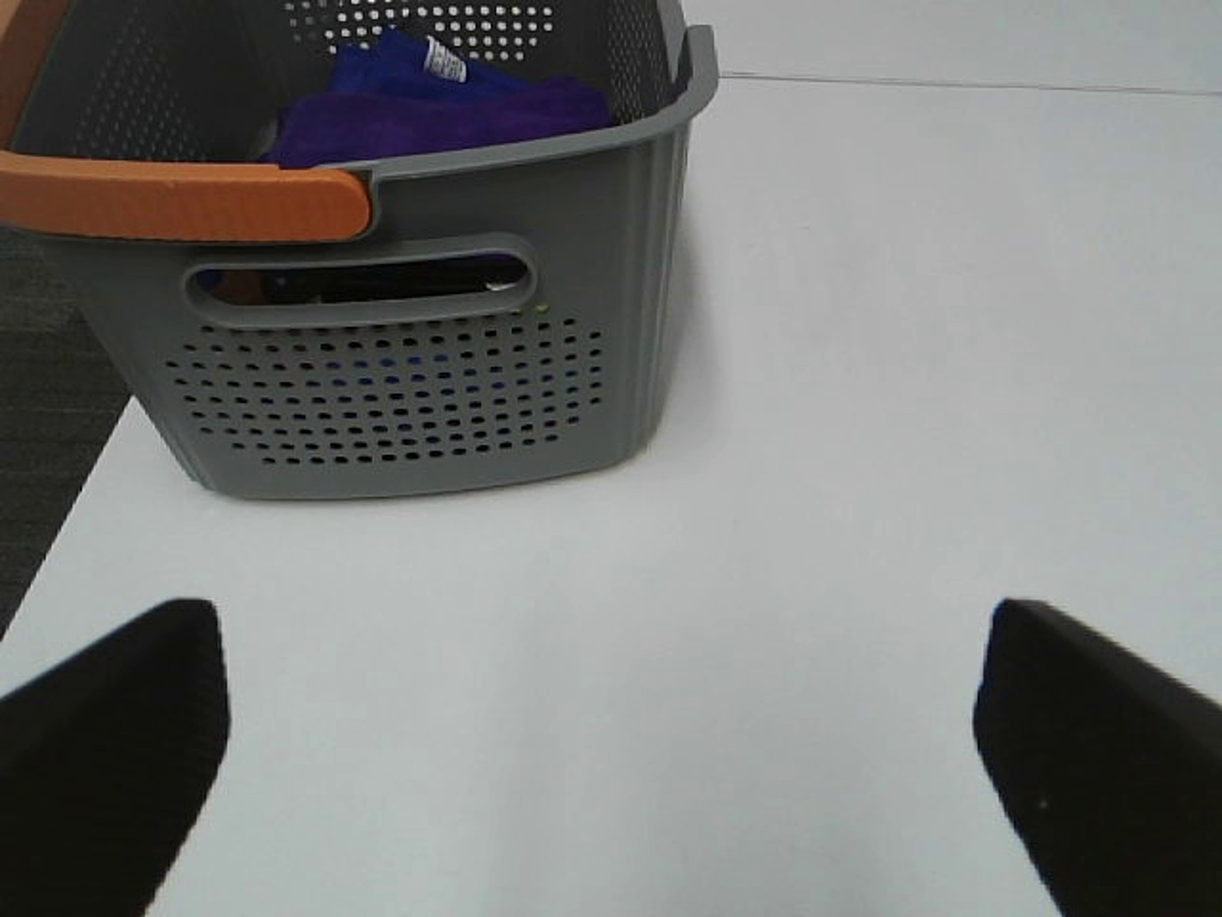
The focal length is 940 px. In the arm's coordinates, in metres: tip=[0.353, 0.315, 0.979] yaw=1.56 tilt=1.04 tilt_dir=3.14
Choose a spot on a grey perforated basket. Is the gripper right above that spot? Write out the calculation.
Grey perforated basket: at (421, 383)
Where the gripper would land: below the picture
Gap right in the picture: about -0.073 m
Gap up in the picture: about 0.194 m
Picture right, in the arm's axes = (cos(yaw), sin(yaw)) = (cos(1.56), sin(1.56)) = (0.011, 1.000)
Picture up, in the arm's axes = (-sin(yaw), cos(yaw)) = (-1.000, 0.011)
Move = gap right * picture right + gap up * picture up = -0.073 * (0.011, 1.000) + 0.194 * (-1.000, 0.011) = (-0.195, -0.071) m
Goal = tip + move = (0.353, 0.315) + (-0.195, -0.071) = (0.158, 0.244) m
Distance to move = sqrt((-0.195)^2 + (-0.071)^2) = 0.208 m
Lined up (within 0.02 m)? 0.208 >= 0.02, so no
